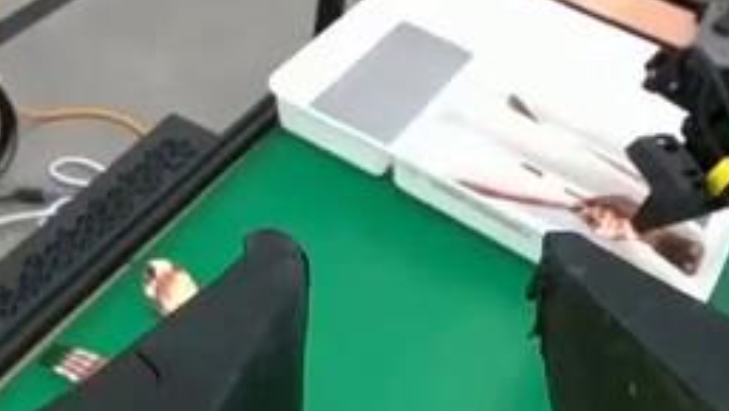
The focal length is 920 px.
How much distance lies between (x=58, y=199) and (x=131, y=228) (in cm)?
120.9

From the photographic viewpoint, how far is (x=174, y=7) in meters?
2.31

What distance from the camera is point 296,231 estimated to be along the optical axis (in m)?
0.73

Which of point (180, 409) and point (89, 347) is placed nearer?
point (180, 409)

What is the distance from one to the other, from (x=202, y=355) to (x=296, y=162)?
0.71 m

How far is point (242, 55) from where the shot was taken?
2.21 meters

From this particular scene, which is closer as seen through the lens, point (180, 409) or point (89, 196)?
point (180, 409)

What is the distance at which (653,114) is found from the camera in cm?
85.6

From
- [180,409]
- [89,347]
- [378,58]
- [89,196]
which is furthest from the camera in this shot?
[378,58]

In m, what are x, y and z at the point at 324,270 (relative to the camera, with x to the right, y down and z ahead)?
(-0.031, 0.048, 0.707)

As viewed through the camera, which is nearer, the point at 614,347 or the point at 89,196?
the point at 614,347

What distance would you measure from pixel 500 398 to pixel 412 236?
5.96 inches

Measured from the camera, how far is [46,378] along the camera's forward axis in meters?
0.61

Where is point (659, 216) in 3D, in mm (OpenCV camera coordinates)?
(218, 7, 688)

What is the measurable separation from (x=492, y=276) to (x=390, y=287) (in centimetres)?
8.3

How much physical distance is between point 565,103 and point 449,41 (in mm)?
144

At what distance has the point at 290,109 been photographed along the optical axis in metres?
0.77

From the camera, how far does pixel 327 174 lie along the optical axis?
2.549 ft

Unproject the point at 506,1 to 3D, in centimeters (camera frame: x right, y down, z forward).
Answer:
(14.5, -21.1, 93.5)

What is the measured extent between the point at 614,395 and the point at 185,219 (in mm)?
652

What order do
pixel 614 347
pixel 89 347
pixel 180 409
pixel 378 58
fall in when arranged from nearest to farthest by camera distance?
pixel 180 409 → pixel 614 347 → pixel 89 347 → pixel 378 58

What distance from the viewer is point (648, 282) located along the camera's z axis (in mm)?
92

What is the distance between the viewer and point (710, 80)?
62.0 cm
